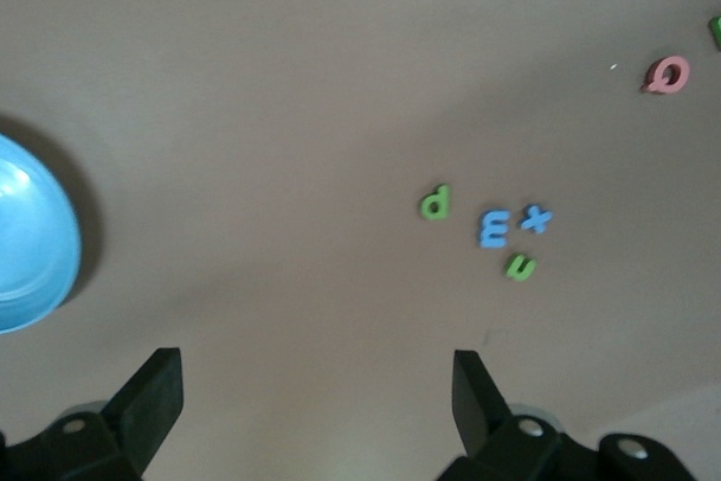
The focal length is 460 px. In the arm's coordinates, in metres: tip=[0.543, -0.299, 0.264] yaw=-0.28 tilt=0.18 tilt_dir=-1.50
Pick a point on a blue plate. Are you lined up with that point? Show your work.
Blue plate: pixel (23, 243)
Spot straight below the gripper: (315, 193)
Gap right in the picture ≈ -0.269 m
Gap up in the picture ≈ -0.036 m
Picture right, in the arm's axes = (cos(yaw), sin(yaw)) = (cos(-0.28), sin(-0.28)) = (0.961, -0.276)
Picture up, in the arm's axes = (-sin(yaw), cos(yaw)) = (0.276, 0.961)
Move = gap right · picture right + gap up · picture up = -0.269 · (0.961, -0.276) + (-0.036) · (0.276, 0.961) = (-0.268, 0.040) m
Target = tip + move = (0.543, -0.299) + (-0.268, 0.040) = (0.275, -0.259) m
Distance to move = √((-0.268)² + 0.040²) = 0.271 m
Lined up (within 0.02 m)? 0.271 ≥ 0.02, so no
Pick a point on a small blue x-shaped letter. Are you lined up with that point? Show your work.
Small blue x-shaped letter: pixel (538, 217)
Spot straight below the gripper: (315, 193)
Gap right in the picture ≈ 0.213 m
Gap up in the picture ≈ -0.029 m
Picture right, in the arm's axes = (cos(yaw), sin(yaw)) = (cos(-0.28), sin(-0.28)) = (0.961, -0.276)
Picture up, in the arm's axes = (-sin(yaw), cos(yaw)) = (0.276, 0.961)
Move = gap right · picture right + gap up · picture up = 0.213 · (0.961, -0.276) + (-0.029) · (0.276, 0.961) = (0.197, -0.087) m
Target = tip + move = (0.543, -0.299) + (0.197, -0.087) = (0.740, -0.386) m
Distance to move = √(0.197² + (-0.087)²) = 0.215 m
Lined up (within 0.02 m)? 0.215 ≥ 0.02, so no
